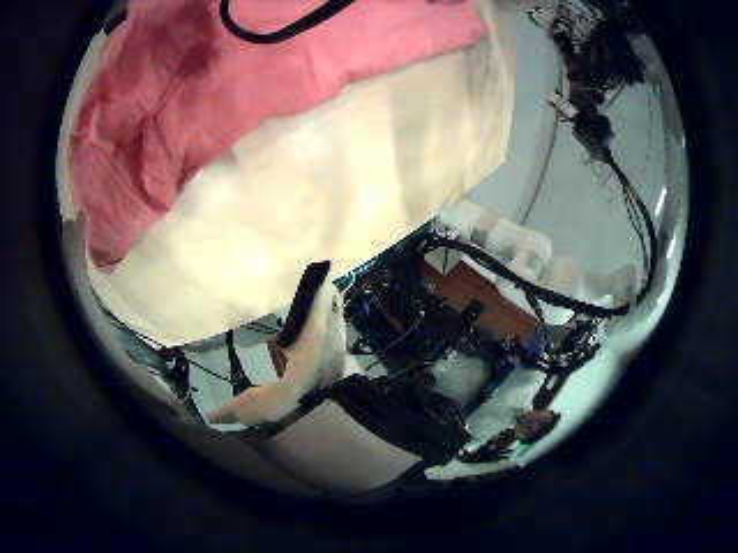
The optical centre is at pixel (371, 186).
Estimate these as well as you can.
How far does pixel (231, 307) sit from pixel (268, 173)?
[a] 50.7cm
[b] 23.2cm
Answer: b
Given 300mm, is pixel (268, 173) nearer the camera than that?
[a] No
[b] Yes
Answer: b
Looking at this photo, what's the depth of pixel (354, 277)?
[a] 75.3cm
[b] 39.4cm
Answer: b
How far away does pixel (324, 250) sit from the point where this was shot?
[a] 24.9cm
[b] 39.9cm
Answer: a
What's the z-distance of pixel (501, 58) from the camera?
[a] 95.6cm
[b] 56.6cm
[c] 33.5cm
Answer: c
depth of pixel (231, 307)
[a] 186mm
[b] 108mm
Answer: a
